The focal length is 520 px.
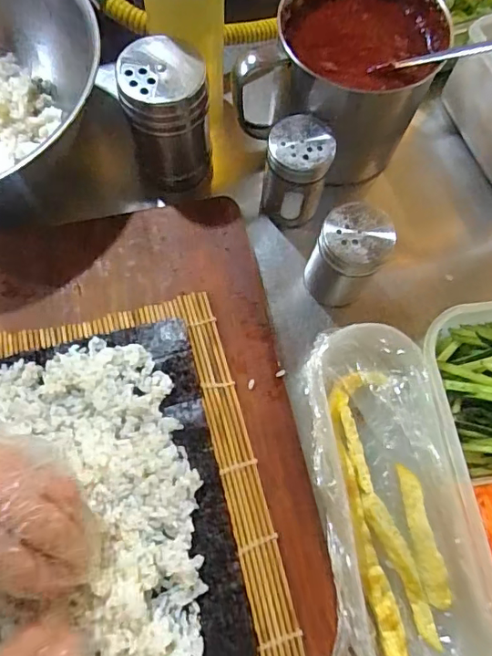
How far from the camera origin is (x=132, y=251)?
381mm

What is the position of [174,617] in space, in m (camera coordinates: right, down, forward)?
(-0.041, 0.164, 0.312)

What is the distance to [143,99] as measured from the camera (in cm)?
32.8

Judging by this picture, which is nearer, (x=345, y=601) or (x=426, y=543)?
(x=345, y=601)

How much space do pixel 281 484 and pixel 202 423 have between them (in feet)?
0.205

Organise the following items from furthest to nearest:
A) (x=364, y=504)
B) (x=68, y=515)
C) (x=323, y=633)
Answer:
(x=364, y=504), (x=323, y=633), (x=68, y=515)

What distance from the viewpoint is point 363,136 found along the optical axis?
383mm

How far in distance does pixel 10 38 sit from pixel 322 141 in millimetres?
300

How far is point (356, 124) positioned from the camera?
14.76 inches

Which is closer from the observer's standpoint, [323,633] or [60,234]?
[323,633]

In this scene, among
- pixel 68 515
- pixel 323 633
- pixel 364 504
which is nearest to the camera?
pixel 68 515

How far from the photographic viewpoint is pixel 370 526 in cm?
34.7

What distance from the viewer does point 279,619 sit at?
1.043ft

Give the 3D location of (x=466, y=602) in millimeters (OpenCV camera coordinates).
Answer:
(130, 160, 322)

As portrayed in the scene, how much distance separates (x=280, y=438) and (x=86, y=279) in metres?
0.177

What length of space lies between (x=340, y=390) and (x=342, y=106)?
20.5 cm

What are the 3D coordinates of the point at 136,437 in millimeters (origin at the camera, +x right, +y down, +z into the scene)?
(-70, 69, 336)

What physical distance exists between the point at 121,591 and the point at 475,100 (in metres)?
0.443

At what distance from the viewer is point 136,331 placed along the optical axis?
35.9cm

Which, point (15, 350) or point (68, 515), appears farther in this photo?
point (15, 350)

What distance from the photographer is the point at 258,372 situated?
1.176 ft

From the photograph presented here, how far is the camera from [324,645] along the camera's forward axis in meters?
0.315

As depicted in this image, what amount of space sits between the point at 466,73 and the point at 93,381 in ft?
1.288
